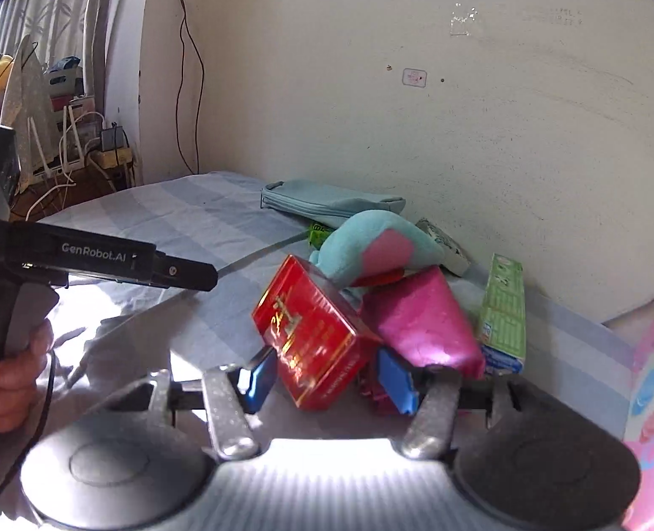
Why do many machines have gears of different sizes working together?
Gears of different sizes let a machine trade speed for turning force, or the other way round.
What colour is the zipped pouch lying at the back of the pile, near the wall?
Pale blue-green
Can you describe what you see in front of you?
I see a small pile of things on a striped cloth against a plain, pale wall, including a shiny red box, a pink package, a soft blue and pink item, a pouch and a green box. A gripper with blue-tipped jaws is in the foreground, and a hand holds a black device at the left. Cables and some clutter are in the background near a curtain.
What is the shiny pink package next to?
The shiny pink package is next to the red box.
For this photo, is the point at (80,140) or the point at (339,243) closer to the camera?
The point at (339,243).
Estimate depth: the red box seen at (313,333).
16.3 cm.
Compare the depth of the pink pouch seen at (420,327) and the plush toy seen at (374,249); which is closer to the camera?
The pink pouch.
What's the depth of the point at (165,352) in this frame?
19.5 cm.
